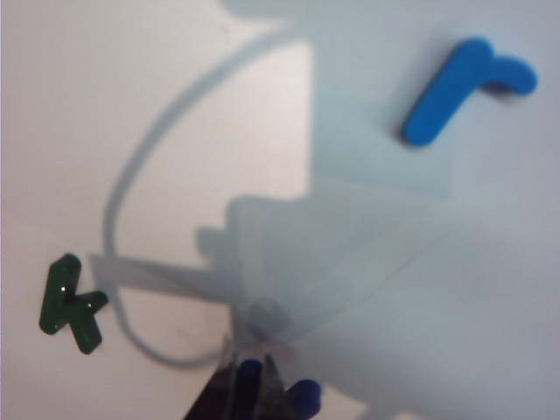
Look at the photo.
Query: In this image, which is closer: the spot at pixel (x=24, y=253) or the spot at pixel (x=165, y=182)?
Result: The spot at pixel (x=165, y=182), by the look of it.
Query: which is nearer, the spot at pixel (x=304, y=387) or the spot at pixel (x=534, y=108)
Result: Closer: the spot at pixel (x=534, y=108)
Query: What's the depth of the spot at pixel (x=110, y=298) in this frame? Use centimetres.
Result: It's about 13.0cm away.
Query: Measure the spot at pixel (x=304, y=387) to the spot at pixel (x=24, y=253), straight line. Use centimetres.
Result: Estimated: 10.0cm.
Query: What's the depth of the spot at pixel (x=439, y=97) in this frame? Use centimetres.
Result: Close to 8.2cm.
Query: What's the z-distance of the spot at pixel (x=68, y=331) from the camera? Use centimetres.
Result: The spot at pixel (x=68, y=331) sits about 14.0cm away.
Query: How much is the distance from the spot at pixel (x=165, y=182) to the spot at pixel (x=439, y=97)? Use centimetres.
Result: Around 7.1cm.
